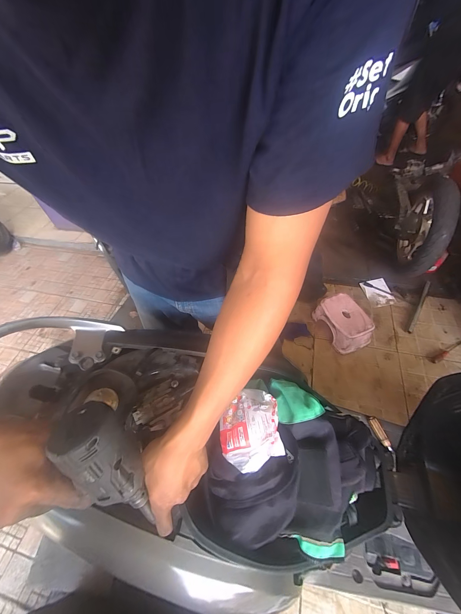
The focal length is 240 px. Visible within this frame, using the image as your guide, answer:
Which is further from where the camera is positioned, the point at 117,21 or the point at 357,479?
the point at 357,479

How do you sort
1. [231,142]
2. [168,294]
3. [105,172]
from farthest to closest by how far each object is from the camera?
[168,294] → [105,172] → [231,142]

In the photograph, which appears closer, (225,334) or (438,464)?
(225,334)

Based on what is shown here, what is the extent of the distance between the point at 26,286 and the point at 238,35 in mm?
2055

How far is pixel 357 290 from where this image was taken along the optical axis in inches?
57.57

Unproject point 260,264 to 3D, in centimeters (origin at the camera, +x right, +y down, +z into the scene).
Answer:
(3.0, -4.2, 23.9)

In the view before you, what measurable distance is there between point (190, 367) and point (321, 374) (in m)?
0.91

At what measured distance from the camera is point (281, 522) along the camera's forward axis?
35.4 cm

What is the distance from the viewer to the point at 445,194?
1168mm

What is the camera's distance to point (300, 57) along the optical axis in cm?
13.6

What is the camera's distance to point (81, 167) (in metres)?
0.20

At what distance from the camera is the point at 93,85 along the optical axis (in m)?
0.14

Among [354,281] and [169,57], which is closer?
[169,57]

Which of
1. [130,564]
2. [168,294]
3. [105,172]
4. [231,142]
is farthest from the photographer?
[168,294]

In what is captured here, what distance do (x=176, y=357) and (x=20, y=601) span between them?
43.26 inches

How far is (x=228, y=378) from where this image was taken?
0.27m

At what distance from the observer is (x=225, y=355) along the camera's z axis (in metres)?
0.27

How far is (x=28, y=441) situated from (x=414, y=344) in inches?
59.44

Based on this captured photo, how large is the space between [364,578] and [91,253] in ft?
7.02

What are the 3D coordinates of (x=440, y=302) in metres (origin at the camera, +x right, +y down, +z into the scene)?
(1.157, -0.026, 1.335)

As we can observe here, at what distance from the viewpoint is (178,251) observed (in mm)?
340

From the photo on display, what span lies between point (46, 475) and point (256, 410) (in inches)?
11.22

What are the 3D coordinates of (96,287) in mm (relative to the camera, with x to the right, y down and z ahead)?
(-903, -134, 1626)
